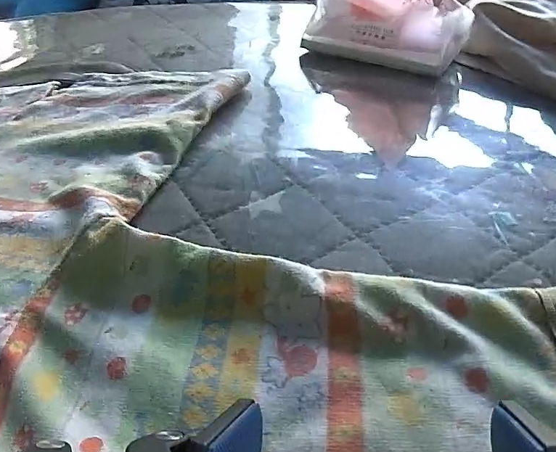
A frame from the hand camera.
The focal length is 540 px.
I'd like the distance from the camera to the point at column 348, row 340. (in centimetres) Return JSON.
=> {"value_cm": 18.9}
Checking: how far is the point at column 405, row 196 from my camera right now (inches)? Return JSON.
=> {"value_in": 10.5}
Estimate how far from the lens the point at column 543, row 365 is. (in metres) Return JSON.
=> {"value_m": 0.173}
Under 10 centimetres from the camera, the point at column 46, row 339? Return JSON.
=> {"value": false}
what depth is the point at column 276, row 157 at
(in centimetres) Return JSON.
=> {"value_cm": 30.3}
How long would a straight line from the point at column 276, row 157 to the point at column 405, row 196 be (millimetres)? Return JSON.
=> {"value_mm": 77}
